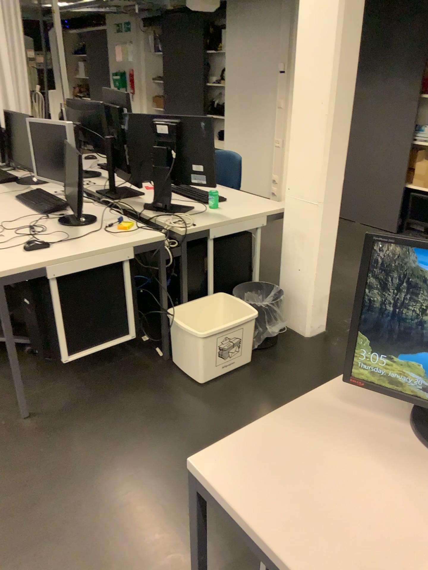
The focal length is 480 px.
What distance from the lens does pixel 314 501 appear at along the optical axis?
0.89 metres

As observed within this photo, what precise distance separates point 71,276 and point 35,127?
1166 millimetres

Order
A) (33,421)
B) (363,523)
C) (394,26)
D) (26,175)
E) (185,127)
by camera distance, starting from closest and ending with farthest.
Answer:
1. (363,523)
2. (33,421)
3. (185,127)
4. (26,175)
5. (394,26)

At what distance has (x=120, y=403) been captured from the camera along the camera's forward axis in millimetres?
2281

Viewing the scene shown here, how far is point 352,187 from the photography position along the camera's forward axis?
479cm

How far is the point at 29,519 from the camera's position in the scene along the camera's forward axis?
5.54 ft

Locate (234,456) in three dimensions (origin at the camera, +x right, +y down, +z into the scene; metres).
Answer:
(0.04, 0.37, 1.00)

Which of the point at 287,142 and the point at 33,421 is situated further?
the point at 287,142

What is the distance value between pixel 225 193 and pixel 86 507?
1.99 m

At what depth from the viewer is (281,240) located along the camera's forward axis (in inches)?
111

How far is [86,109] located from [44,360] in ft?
5.99

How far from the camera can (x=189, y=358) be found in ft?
7.89

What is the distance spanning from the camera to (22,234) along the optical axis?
92.0 inches

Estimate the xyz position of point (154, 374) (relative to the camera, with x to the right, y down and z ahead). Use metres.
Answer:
(-0.31, 0.50, 2.52)

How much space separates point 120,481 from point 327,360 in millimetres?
1315

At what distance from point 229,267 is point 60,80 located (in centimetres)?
301

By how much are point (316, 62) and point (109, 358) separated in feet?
6.10

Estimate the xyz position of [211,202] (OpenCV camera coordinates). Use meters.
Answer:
(-0.01, -0.46, 2.84)

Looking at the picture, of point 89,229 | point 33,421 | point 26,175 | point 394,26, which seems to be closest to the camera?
point 33,421

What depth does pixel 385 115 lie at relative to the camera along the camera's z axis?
4.41 meters

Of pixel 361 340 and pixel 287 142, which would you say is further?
pixel 287 142

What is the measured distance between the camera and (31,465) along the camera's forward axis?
1913mm

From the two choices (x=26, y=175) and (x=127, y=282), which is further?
(x=26, y=175)
